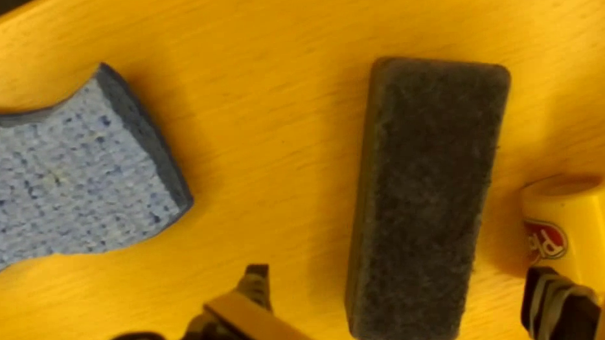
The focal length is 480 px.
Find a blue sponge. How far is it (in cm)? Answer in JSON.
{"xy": [34, 186], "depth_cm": 19.4}
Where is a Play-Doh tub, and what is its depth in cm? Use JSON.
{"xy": [574, 229], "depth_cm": 19.8}
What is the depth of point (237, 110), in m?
0.21
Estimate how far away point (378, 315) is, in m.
0.21
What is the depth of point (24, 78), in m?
0.20
